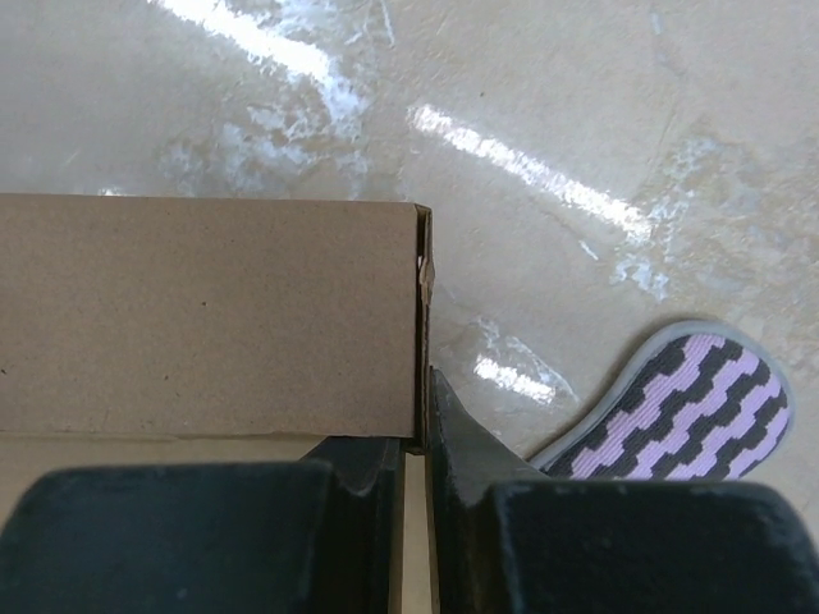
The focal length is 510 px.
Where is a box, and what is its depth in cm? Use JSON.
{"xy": [183, 319], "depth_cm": 10.0}
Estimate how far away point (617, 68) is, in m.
0.215
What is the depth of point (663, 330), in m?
0.236
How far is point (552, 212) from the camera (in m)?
0.231
